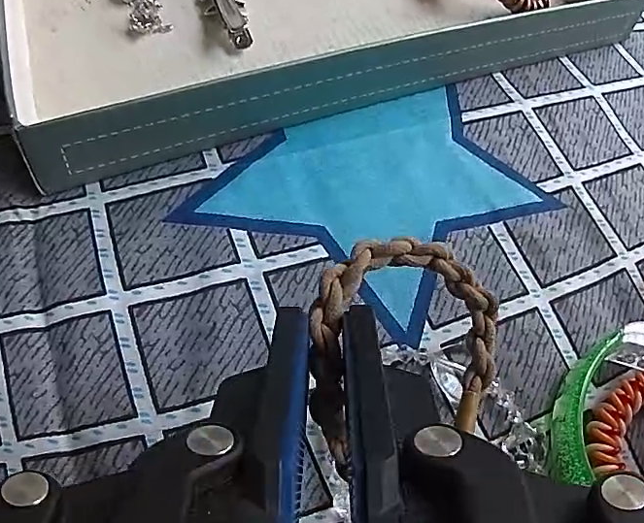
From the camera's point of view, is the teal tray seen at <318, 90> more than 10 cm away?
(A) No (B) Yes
B
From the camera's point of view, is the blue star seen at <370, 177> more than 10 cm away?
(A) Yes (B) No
A
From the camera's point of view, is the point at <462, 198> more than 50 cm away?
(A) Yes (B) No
B
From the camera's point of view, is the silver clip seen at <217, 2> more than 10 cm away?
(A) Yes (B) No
A
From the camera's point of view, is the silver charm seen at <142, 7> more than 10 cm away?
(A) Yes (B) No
A
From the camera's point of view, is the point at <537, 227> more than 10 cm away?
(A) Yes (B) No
A
